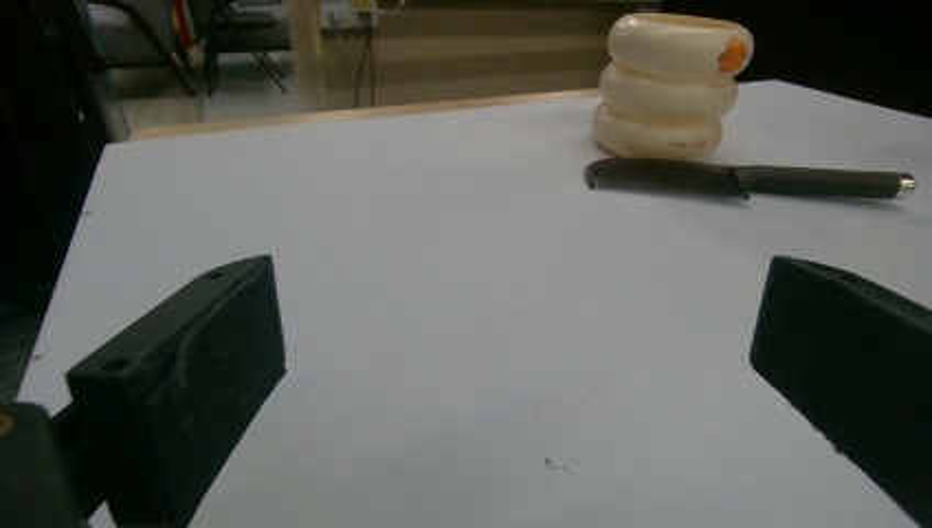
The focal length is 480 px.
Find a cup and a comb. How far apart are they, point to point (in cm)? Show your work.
Cup: pixel (669, 91), depth ~ 33.8 cm
Comb: pixel (706, 179), depth ~ 33.6 cm
Difference across the image ~ 6.8 cm
Depth difference = 33.8 - 33.6 = 0.2 cm
Total distance = sqrt(difference across the image**2 + depth difference**2) = sqrt(6.8**2 + 0.2**2) = 6.8 cm
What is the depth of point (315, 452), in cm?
15.3
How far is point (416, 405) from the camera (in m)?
0.17
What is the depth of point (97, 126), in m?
1.21
